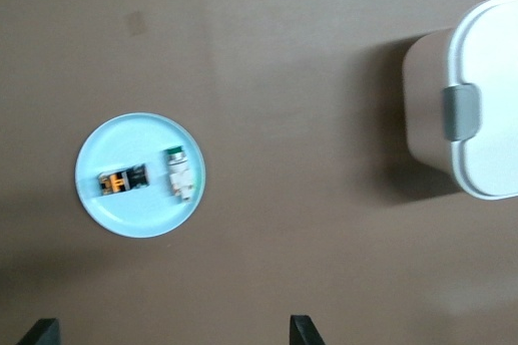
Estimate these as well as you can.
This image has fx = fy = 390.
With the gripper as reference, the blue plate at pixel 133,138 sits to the left.
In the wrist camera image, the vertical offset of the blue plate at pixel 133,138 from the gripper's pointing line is 8 centimetres up.
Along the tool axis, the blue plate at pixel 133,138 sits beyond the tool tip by 41 centimetres.
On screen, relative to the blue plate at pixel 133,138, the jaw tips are lower.
